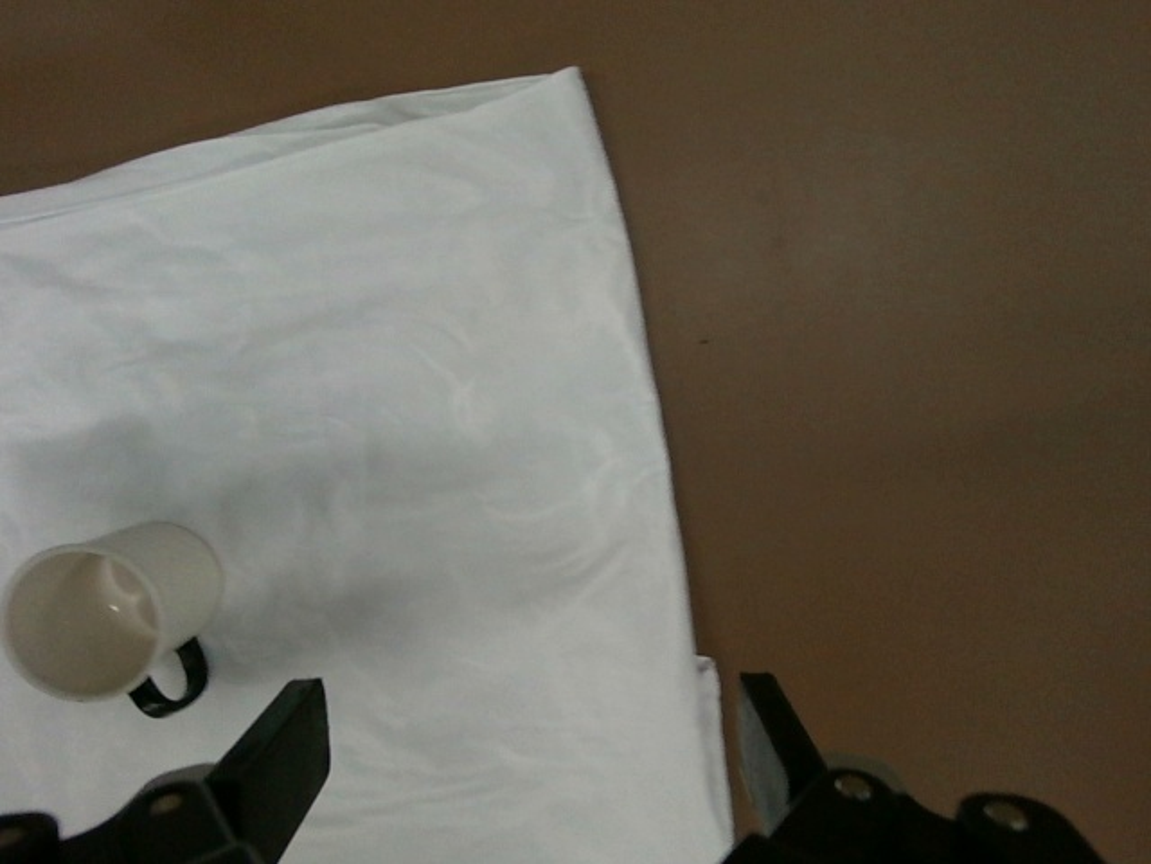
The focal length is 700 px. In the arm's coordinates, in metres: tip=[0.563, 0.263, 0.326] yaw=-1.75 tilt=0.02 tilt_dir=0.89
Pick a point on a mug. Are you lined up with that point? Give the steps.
Mug: at (101, 611)
Spot straight below the gripper: (567, 471)
Error right in the picture ≈ -0.319 m
Error up in the picture ≈ -0.090 m
Picture right, in the arm's axes = (cos(yaw), sin(yaw)) = (cos(-1.75), sin(-1.75)) = (-0.178, -0.984)
Picture up, in the arm's axes = (-sin(yaw), cos(yaw)) = (0.984, -0.178)
Move = error right × picture right + error up × picture up = -0.319 × (-0.178, -0.984) + (-0.090) × (0.984, -0.178) = (-0.032, 0.330) m
Goal = tip + move = (0.563, 0.263) + (-0.032, 0.330) = (0.531, 0.593) m
Length of the move = √((-0.032)² + 0.330²) = 0.332 m
Lined up (within 0.02 m)? 0.332 ≥ 0.02, so no
